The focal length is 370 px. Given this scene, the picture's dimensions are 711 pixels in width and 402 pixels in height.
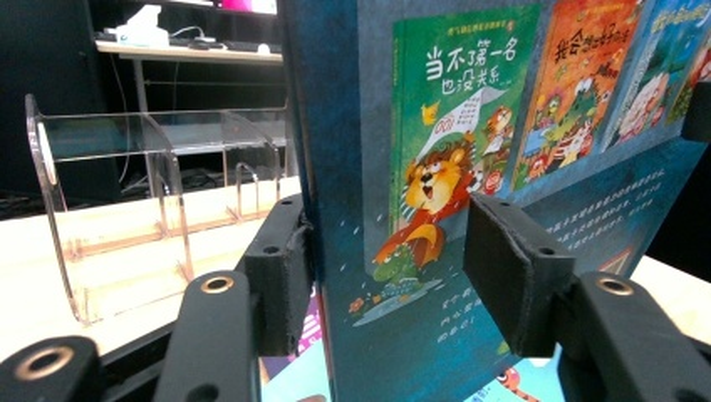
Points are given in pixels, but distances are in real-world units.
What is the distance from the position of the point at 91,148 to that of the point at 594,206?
0.396 meters

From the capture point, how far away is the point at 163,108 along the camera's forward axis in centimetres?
176.2

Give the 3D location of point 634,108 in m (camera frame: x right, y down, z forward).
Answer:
(0.116, -0.039, 0.151)

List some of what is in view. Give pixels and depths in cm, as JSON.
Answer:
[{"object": "book", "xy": [435, 168], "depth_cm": 9.4}]

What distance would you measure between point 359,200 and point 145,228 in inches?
15.19

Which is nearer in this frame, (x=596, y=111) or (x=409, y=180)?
(x=409, y=180)

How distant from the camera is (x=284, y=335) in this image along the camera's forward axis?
7.2 cm

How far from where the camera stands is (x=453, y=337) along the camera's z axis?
0.160m

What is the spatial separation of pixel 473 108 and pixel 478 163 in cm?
1.7

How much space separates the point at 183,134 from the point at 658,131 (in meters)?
0.382

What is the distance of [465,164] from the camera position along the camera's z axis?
9.9cm

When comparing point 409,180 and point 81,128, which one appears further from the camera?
point 81,128

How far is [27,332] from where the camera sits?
26.0 cm

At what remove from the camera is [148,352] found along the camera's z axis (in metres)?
0.063

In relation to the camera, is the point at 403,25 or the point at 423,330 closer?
the point at 403,25

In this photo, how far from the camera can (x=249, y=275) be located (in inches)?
2.71

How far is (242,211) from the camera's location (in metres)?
0.438

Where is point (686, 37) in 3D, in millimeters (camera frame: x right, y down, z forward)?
(130, -65, 143)
